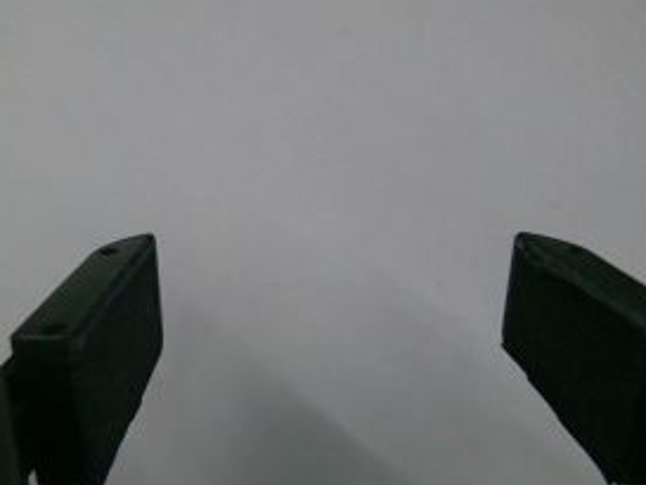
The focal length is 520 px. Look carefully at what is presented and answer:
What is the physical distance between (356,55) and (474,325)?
0.133 m

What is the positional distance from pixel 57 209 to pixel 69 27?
91 mm

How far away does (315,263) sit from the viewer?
6.34 inches

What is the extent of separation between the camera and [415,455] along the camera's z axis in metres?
0.136

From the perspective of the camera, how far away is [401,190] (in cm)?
18.9

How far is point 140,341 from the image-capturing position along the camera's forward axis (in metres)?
0.087

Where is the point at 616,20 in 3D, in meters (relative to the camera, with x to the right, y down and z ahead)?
(0.177, -0.135, 0.319)

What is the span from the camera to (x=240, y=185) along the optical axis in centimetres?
17.1

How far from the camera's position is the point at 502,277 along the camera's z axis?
0.178 meters

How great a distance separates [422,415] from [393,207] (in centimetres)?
7.2

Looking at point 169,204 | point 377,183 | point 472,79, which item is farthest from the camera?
point 472,79

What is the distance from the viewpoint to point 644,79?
28.3cm

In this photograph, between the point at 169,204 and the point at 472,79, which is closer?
the point at 169,204

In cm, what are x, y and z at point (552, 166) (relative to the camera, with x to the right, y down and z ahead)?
(9.5, -3.2, 22.0)

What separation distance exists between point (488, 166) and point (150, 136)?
13.1 cm

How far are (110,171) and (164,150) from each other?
20 mm

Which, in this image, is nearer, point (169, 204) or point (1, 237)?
point (1, 237)

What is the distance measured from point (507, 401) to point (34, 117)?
0.568 ft

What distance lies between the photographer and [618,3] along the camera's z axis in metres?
0.335

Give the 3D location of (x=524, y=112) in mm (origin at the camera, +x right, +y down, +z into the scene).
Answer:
(91, -59, 239)

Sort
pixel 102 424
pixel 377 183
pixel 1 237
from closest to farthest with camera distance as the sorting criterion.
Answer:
pixel 102 424 → pixel 1 237 → pixel 377 183

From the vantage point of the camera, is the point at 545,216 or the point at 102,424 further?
the point at 545,216

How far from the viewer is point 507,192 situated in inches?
8.04
